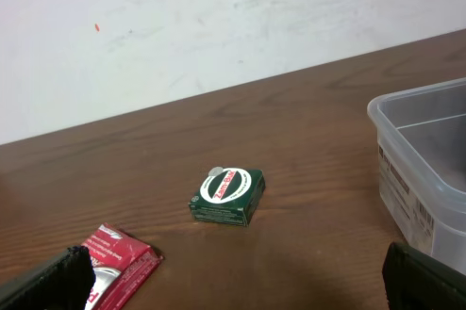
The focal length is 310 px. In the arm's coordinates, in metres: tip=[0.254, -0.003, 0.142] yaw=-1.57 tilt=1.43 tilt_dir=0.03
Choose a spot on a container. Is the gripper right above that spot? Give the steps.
Container: at (417, 193)
Going straight down, the gripper lands: below the image
Offset right in the image: about 0.108 m
Offset up in the image: about 0.087 m
Image right, in the arm's axes = (cos(yaw), sin(yaw)) = (cos(-1.57), sin(-1.57)) = (0.001, -1.000)
Image up, in the arm's axes = (-sin(yaw), cos(yaw)) = (1.000, 0.001)
Move = offset right * image right + offset up * image up = 0.108 * (0.001, -1.000) + 0.087 * (1.000, 0.001) = (0.087, -0.108) m
Target = tip + move = (0.254, -0.003) + (0.087, -0.108) = (0.341, -0.111) m
Length of the move = sqrt(0.087^2 + (-0.108)^2) = 0.139 m
Lined up (within 0.02 m)? 0.139 >= 0.02, so no
